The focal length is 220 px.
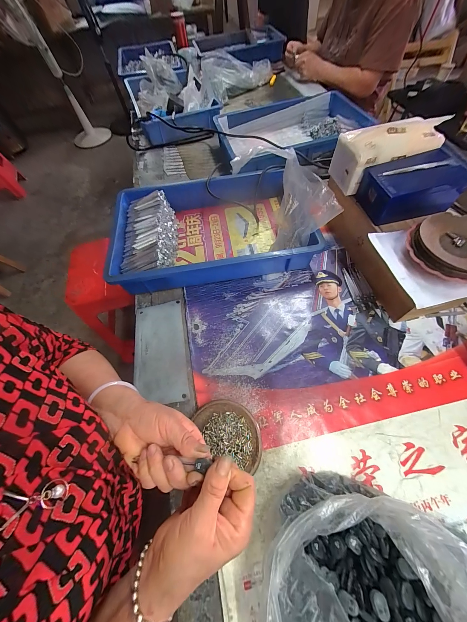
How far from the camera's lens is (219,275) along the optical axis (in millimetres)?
460

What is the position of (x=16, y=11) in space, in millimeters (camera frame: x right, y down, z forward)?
(-1177, -1626, 1196)

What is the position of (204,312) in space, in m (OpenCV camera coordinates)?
(-0.059, 0.002, 0.459)

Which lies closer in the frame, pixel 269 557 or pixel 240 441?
pixel 269 557

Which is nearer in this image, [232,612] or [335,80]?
[232,612]

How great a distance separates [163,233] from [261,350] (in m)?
0.321

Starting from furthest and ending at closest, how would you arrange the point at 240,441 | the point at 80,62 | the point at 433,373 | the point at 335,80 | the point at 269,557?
1. the point at 80,62
2. the point at 335,80
3. the point at 433,373
4. the point at 240,441
5. the point at 269,557

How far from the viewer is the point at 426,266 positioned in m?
0.330

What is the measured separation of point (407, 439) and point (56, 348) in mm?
542

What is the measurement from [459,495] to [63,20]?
9.116ft

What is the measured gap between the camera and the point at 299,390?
374 mm

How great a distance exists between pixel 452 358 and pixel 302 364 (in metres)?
0.253

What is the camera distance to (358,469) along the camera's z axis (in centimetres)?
31.9

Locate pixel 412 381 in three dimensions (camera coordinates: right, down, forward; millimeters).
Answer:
(299, 117, 369)

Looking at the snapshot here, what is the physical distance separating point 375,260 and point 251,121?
24.56 inches

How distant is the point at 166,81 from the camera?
2.763 ft

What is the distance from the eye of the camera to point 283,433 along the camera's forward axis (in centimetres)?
34.6

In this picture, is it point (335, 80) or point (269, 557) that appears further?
point (335, 80)

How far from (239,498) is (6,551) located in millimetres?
180

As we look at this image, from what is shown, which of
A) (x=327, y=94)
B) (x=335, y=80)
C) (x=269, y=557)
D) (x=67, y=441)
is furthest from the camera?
(x=335, y=80)

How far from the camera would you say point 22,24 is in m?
1.238

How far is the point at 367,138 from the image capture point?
1.254ft

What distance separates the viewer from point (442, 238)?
343 millimetres
